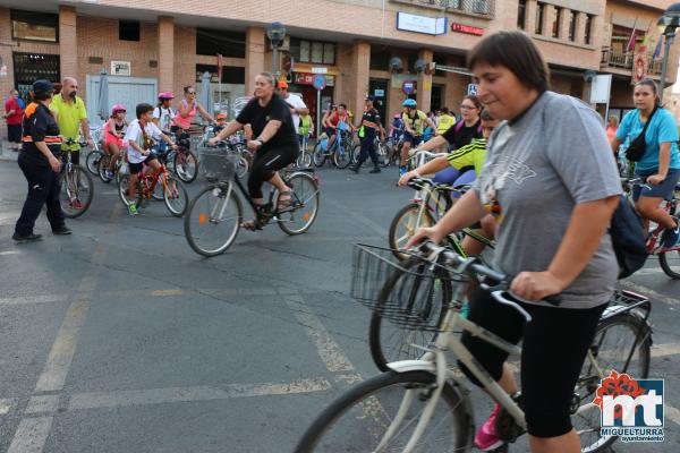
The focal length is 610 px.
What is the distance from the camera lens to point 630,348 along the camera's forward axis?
9.70ft

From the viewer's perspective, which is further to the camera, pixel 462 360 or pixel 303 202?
pixel 303 202

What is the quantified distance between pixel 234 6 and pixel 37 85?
753 inches

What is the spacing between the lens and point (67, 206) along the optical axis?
891 cm

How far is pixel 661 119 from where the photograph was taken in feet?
19.2

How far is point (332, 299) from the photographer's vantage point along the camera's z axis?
17.6 ft

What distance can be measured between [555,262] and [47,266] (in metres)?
5.60

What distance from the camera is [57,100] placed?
9.47 meters

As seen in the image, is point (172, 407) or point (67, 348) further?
point (67, 348)

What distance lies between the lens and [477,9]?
3238 cm

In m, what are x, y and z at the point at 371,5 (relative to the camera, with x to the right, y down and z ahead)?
(1.44, -10.27, 28.41)

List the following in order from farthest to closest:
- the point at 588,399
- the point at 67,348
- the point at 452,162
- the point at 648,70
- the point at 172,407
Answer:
the point at 648,70, the point at 452,162, the point at 67,348, the point at 172,407, the point at 588,399

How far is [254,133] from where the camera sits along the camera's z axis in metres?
7.41

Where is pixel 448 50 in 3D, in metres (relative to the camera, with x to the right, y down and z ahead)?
(5.74, -9.35, 32.53)

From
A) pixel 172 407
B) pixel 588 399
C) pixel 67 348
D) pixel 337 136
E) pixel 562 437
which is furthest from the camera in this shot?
pixel 337 136

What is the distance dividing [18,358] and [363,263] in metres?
2.97

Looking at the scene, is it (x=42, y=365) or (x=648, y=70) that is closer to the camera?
(x=42, y=365)

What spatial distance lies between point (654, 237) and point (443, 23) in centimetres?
2593

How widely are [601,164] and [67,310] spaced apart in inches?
172

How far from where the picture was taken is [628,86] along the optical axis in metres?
44.0

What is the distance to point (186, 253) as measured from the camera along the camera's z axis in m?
6.88

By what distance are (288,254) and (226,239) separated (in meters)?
0.73

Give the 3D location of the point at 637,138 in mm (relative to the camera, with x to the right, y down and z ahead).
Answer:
(2936, -867, 6051)
